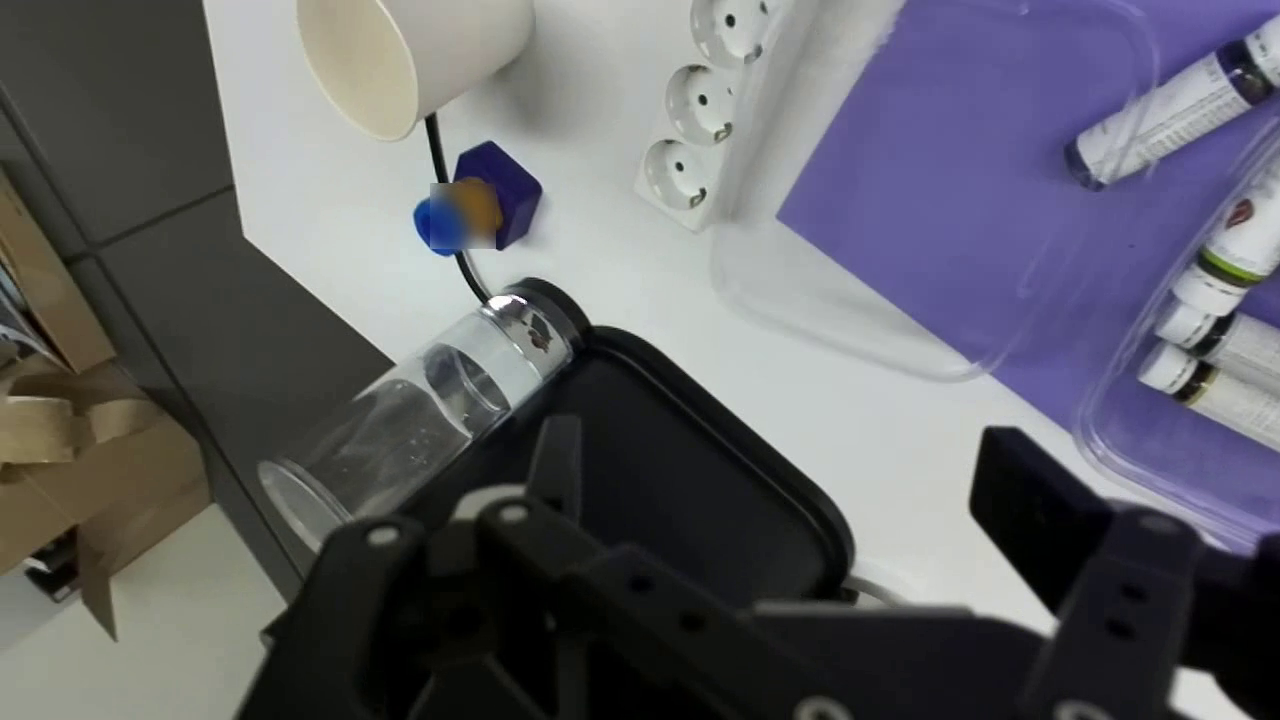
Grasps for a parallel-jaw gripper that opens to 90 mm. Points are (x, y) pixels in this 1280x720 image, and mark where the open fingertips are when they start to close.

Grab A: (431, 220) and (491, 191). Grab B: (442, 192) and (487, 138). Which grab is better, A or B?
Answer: A

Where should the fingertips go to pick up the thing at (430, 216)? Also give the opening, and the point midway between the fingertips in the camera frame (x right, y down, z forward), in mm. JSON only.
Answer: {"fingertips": [[419, 168], [511, 252]], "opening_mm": 88, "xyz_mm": [-122, -106, 503]}

